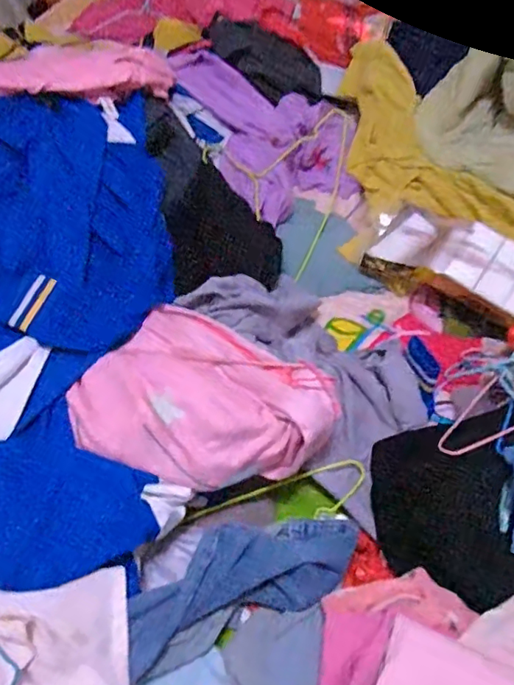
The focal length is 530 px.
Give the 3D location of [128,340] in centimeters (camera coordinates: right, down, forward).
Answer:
(-16.4, -0.2, 68.2)

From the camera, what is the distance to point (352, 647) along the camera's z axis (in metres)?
0.534

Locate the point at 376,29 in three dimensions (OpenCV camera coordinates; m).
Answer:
(0.259, -0.677, 1.157)

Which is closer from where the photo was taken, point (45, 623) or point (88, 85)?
point (45, 623)

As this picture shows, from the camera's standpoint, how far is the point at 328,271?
896 mm

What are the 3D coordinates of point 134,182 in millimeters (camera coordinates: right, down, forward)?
(-178, -233, 777)

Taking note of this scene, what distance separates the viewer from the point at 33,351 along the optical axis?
0.649 m

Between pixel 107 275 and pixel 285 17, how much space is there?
819 millimetres

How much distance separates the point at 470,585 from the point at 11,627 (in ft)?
1.578

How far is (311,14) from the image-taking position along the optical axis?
1.191 meters

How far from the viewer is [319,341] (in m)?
0.814

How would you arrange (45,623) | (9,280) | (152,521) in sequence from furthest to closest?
(9,280)
(152,521)
(45,623)

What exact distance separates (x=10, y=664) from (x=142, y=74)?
80.4cm

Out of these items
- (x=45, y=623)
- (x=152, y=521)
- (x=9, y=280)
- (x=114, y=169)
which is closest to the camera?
(x=45, y=623)

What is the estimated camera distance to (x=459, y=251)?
0.782 meters

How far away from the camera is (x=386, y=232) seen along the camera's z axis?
854 millimetres

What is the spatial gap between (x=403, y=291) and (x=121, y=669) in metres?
0.653

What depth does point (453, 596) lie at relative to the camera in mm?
557

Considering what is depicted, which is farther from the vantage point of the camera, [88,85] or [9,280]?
[88,85]

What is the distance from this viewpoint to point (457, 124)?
3.216 ft

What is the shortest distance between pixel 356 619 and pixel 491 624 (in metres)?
0.130

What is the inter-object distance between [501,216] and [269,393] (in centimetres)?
53.2

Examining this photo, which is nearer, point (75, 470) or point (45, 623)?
point (45, 623)
